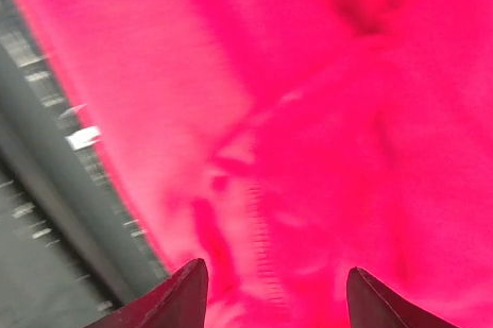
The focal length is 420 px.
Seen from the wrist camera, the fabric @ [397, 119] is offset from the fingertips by 5 cm right.
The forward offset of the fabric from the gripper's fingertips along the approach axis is 5 cm.
